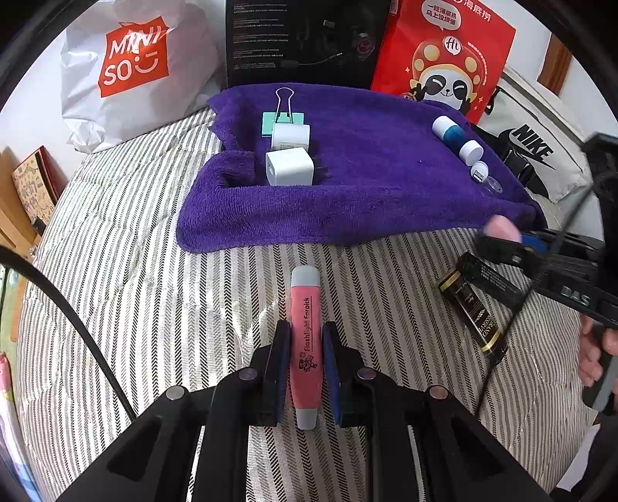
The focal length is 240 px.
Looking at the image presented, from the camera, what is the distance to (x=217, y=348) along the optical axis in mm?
117

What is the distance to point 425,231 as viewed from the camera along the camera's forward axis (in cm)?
17.0

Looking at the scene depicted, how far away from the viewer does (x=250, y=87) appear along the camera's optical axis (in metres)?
0.214

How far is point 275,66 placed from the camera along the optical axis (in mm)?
228

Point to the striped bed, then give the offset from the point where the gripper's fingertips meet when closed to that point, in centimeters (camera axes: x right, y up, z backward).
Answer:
(116, 270), offset (-13.6, 3.3, -0.1)

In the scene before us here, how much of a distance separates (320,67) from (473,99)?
0.895 feet

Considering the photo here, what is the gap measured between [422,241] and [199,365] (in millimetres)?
173

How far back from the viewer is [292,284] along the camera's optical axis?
0.425 ft

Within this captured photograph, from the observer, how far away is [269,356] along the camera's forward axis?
90 mm

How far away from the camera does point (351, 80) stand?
25.7cm

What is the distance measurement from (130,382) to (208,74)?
33.9 cm

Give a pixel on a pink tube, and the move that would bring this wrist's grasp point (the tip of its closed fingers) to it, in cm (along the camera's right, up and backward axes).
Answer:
(306, 340), offset (0.1, -0.1, 1.8)

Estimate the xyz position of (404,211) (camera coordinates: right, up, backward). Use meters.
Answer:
(0.066, 0.037, -0.144)

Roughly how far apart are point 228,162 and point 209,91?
0.700 feet

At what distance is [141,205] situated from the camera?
0.162 metres

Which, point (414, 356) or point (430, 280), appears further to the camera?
point (430, 280)

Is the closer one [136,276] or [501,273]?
[136,276]

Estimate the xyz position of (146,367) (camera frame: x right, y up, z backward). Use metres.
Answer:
(-0.091, -0.057, -0.105)

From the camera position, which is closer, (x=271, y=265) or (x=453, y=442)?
(x=453, y=442)
